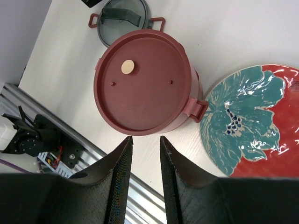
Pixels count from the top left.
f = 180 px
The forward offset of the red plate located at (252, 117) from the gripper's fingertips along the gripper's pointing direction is 4.9 inches.
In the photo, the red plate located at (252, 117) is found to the right of the gripper.
